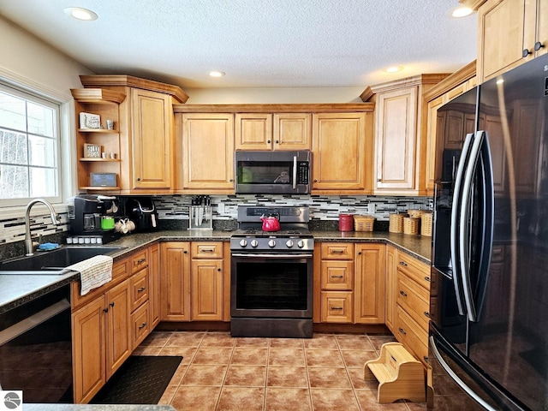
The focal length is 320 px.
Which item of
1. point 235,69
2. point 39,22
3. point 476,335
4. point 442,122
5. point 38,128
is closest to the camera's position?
point 476,335

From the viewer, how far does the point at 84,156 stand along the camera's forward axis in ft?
9.35

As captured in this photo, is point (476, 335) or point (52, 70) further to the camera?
point (52, 70)

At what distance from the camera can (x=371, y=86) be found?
3.07 metres

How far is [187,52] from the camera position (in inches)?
101

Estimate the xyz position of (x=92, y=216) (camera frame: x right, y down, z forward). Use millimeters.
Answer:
(-1520, 90, 2654)

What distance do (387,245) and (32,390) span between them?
2.67 meters

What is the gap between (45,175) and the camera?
255 centimetres

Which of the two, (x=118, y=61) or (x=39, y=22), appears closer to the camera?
(x=39, y=22)

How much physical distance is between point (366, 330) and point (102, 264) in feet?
7.95

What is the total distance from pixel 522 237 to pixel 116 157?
3.00 meters

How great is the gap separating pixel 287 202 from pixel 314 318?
4.13 feet

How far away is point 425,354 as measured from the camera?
2.10m

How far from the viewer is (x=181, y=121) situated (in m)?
3.26

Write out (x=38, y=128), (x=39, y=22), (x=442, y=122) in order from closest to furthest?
(x=442, y=122) < (x=39, y=22) < (x=38, y=128)

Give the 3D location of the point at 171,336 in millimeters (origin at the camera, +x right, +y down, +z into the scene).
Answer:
(-967, 1234, 2988)

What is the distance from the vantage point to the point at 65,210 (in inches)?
105

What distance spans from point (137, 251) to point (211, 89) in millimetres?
1958

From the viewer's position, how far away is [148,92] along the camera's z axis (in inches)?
118

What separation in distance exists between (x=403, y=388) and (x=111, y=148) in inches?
120

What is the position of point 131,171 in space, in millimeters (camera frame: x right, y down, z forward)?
(-1322, -314, 2932)

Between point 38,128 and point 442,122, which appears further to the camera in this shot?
point 38,128

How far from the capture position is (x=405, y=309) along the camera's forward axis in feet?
8.25
